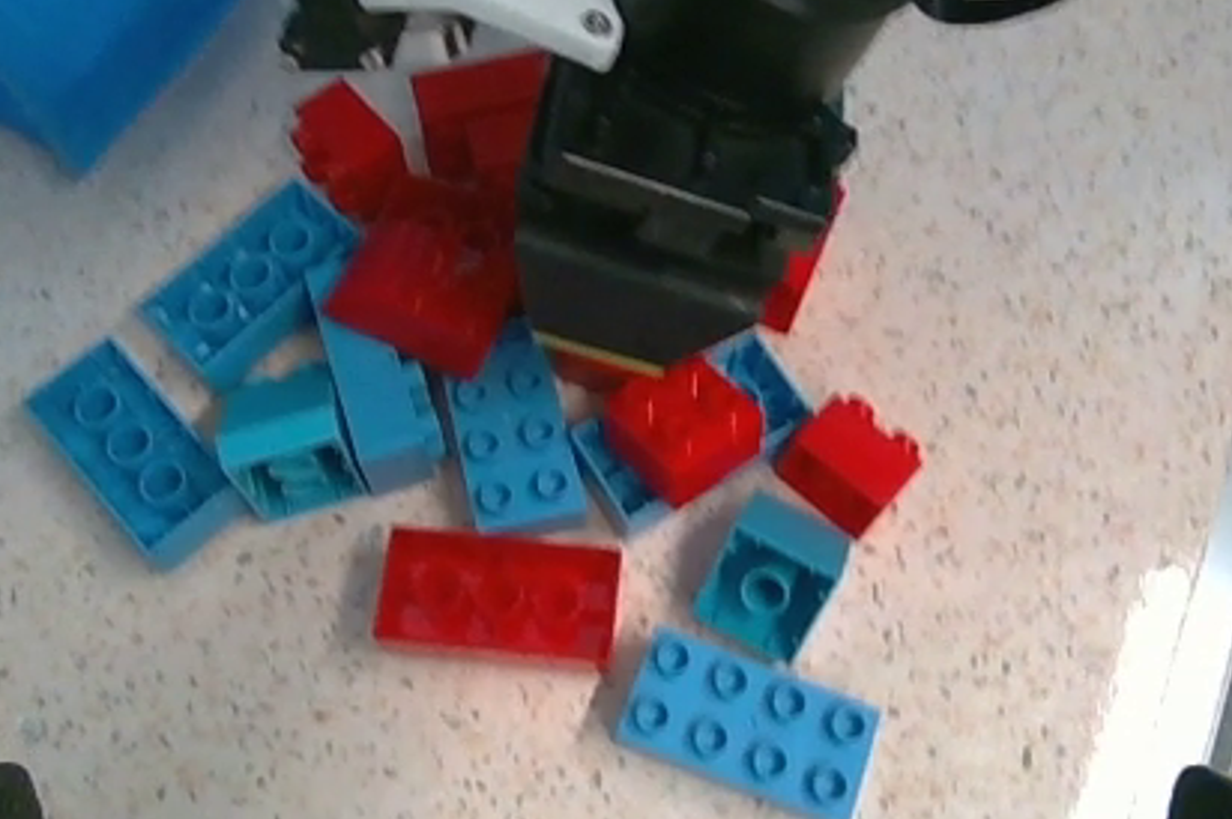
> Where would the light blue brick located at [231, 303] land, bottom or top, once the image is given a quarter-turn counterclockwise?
bottom
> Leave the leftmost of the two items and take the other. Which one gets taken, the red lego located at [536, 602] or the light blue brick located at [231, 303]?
the red lego
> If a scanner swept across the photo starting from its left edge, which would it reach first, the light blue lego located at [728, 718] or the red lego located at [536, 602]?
the red lego
